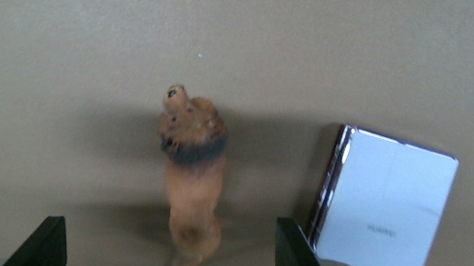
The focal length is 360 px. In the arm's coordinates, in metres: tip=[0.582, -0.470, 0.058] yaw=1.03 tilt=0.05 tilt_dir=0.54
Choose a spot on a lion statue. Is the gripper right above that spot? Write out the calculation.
Lion statue: at (191, 183)
Where the gripper would land: (172, 210)
Gap right in the image ≈ 0.009 m
Gap up in the image ≈ 0.017 m
Image right, in the arm's axes = (cos(yaw), sin(yaw)) = (cos(1.03), sin(1.03)) = (0.515, 0.857)
Image up, in the arm's axes = (-sin(yaw), cos(yaw)) = (-0.857, 0.515)
Move = gap right × image right + gap up × image up = 0.009 × (0.515, 0.857) + 0.017 × (-0.857, 0.515) = (-0.010, 0.016) m
Goal = tip + move = (0.582, -0.470) + (-0.010, 0.016) = (0.572, -0.454) m
Length of the move = √((-0.010)² + 0.016²) = 0.019 m
Lined up (within 0.02 m)? 0.019 < 0.02, so yes
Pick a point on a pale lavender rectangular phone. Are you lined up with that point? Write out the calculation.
Pale lavender rectangular phone: at (383, 202)
Where the gripper would land: (172, 210)
Gap right in the image ≈ 0.135 m
Gap up in the image ≈ -0.021 m (measured in the arm's xy plane; from this camera angle, the point appears above the landing spot)
Image right, in the arm's axes = (cos(yaw), sin(yaw)) = (cos(1.03), sin(1.03)) = (0.515, 0.857)
Image up, in the arm's axes = (-sin(yaw), cos(yaw)) = (-0.857, 0.515)
Move = gap right × image right + gap up × image up = 0.135 × (0.515, 0.857) + (-0.021) × (-0.857, 0.515) = (0.088, 0.105) m
Goal = tip + move = (0.582, -0.470) + (0.088, 0.105) = (0.670, -0.365) m
Length of the move = √(0.088² + 0.105²) = 0.137 m
Lined up (within 0.02 m)? 0.137 ≥ 0.02, so no
